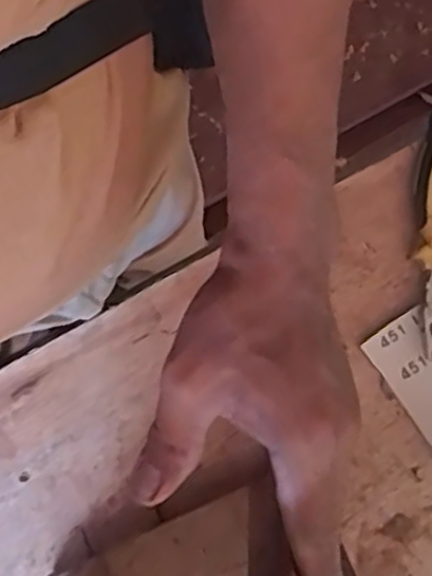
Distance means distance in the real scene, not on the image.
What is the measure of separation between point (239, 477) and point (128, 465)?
86 mm

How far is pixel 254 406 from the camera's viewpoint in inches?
11.91

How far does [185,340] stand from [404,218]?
321mm

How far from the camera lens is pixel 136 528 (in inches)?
21.97

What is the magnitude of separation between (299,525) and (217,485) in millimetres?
259

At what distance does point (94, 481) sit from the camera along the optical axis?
0.572m

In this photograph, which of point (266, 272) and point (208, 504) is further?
point (208, 504)

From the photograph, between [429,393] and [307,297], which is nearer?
[307,297]

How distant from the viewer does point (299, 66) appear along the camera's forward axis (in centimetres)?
30.7

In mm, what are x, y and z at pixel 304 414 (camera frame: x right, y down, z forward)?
(37, 51, 298)

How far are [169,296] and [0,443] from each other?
0.558 feet

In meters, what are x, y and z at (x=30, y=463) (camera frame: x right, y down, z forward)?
(-0.141, 0.132, 0.573)

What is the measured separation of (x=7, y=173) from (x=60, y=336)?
1.069 ft

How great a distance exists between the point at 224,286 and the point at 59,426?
0.307 metres

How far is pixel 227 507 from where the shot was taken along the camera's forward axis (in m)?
0.548

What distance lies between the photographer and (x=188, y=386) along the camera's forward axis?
1.007 feet

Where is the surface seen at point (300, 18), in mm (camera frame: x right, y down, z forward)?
(37, -119, 302)

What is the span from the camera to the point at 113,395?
57.2 centimetres

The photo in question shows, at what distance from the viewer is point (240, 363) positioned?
11.88 inches

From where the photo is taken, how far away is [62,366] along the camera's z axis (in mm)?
574

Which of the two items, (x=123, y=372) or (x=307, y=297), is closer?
(x=307, y=297)
